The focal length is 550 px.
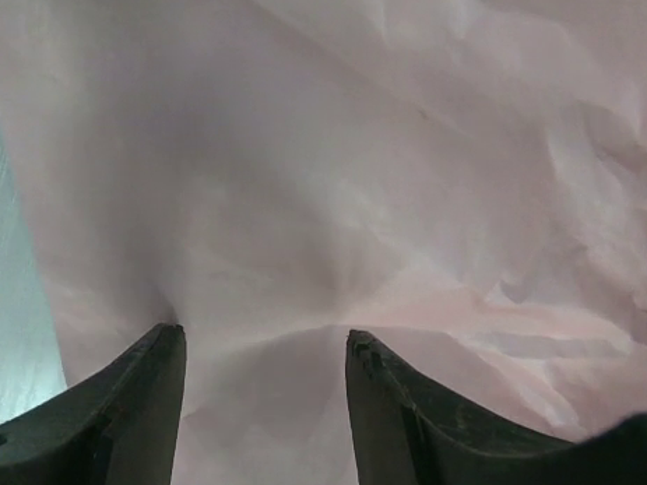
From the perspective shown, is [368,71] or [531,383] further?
[531,383]

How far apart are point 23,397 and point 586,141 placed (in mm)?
172

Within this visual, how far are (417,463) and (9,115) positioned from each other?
0.337 ft

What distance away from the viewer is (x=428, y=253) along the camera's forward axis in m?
0.159

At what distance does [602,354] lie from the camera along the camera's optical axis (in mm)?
201

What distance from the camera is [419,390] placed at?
9.8 cm

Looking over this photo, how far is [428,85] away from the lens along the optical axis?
140 millimetres

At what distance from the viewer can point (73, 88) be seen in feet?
0.366

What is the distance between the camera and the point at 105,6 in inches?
4.23

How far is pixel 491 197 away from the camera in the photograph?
16.0 cm

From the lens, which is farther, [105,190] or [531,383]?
[531,383]

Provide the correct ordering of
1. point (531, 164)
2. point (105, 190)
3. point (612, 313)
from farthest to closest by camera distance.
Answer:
point (612, 313) > point (531, 164) > point (105, 190)

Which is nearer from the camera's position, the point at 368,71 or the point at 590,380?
the point at 368,71

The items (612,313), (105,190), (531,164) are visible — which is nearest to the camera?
(105,190)

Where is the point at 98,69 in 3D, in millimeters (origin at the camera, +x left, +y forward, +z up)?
(47, 112, 36)

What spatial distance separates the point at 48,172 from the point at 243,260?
0.051 metres

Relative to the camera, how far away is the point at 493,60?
0.144 metres

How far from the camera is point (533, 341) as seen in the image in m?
0.188

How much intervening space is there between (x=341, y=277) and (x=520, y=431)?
0.262 ft

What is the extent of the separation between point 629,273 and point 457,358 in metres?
0.063

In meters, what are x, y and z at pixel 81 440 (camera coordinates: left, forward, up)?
(0.033, 0.070, -0.027)

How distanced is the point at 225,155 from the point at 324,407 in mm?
92

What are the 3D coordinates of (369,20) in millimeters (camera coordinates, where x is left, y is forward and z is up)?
(-10, 128, 50)
